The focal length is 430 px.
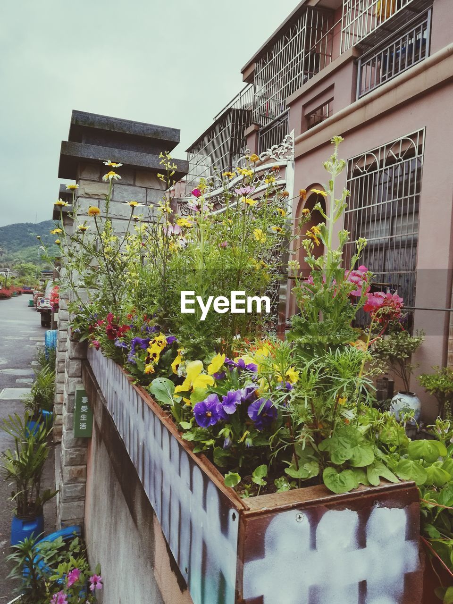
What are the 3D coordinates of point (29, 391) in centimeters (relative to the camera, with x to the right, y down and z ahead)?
(-397, 180, 866)

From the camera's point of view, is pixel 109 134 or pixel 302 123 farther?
pixel 302 123

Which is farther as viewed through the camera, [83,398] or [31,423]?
[31,423]

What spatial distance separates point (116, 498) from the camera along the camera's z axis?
2.14m

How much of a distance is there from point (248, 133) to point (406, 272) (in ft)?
22.1

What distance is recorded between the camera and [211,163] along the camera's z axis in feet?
42.8

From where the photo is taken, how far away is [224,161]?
40.7 feet

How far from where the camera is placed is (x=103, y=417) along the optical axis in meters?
2.34

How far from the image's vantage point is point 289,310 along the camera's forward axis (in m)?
7.16

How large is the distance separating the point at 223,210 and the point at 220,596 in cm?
208

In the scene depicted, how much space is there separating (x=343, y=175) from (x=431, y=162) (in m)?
1.70

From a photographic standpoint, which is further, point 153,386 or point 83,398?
point 83,398

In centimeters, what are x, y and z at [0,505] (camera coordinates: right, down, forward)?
(-243, 218, 462)

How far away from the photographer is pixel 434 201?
5.01m

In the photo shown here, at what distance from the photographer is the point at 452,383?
172 inches

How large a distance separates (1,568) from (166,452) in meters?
3.70

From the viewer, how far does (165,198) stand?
2824 millimetres

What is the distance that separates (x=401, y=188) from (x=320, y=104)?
3290 millimetres

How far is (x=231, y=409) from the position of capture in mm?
902

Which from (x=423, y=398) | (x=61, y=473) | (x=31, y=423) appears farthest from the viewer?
(x=31, y=423)

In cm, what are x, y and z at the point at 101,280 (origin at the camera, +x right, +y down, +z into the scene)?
(-91, -16, 312)

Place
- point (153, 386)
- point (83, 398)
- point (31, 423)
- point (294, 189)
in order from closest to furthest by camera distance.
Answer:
1. point (153, 386)
2. point (83, 398)
3. point (31, 423)
4. point (294, 189)

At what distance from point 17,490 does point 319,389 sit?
4175mm
